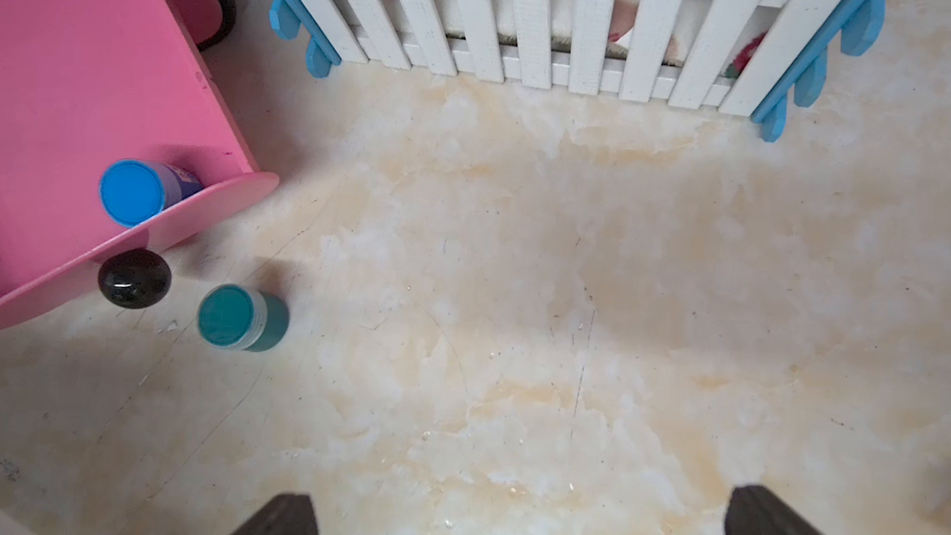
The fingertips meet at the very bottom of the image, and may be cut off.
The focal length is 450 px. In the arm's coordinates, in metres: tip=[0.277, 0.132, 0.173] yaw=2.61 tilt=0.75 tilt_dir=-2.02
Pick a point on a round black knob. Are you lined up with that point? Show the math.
Round black knob: at (136, 271)
Going straight down, the gripper lands at: (537, 454)
Error right in the picture: about -0.209 m
Error up in the picture: about 0.086 m
Picture right, in the arm's axes = (cos(yaw), sin(yaw)) = (cos(2.61), sin(2.61)) = (-0.862, 0.507)
Picture up, in the arm's axes = (-sin(yaw), cos(yaw)) = (-0.507, -0.862)
Move = error right * picture right + error up * picture up = -0.209 * (-0.862, 0.507) + 0.086 * (-0.507, -0.862) = (0.137, -0.180) m
Goal = tip + move = (0.277, 0.132) + (0.137, -0.180) = (0.414, -0.048) m
Distance to move = sqrt(0.137^2 + (-0.180)^2) = 0.226 m
Lined up (within 0.02 m)? 0.226 >= 0.02, so no
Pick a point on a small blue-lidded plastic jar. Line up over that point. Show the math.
Small blue-lidded plastic jar: at (244, 318)
Going straight down, the gripper lands at: (537, 454)
Error right in the picture: about -0.157 m
Error up in the picture: about 0.064 m
Picture right, in the arm's axes = (cos(yaw), sin(yaw)) = (cos(2.61), sin(2.61)) = (-0.862, 0.507)
Picture up, in the arm's axes = (-sin(yaw), cos(yaw)) = (-0.507, -0.862)
Move = error right * picture right + error up * picture up = -0.157 * (-0.862, 0.507) + 0.064 * (-0.507, -0.862) = (0.103, -0.135) m
Goal = tip + move = (0.277, 0.132) + (0.103, -0.135) = (0.380, -0.003) m
Distance to move = sqrt(0.103^2 + (-0.135)^2) = 0.170 m
Already lined up (within 0.02 m)? 0.170 >= 0.02, so no
